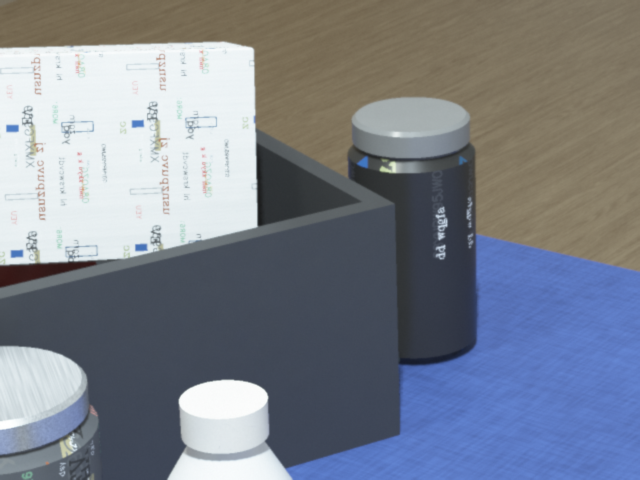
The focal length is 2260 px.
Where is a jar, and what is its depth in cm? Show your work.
Pixel: (429, 217)
Endpoints: (411, 97), (413, 363)
Span in pixels = √((413 - 411)² + (363 - 97)²) = 266 px
Actual span ≈ 13.8 cm
Distance = focal length · actual span / span in pixels = 2260 · 13.8 / 266 = 117.2 cm
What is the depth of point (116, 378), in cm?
100.4
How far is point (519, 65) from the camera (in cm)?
426.9
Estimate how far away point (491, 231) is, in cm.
347.6
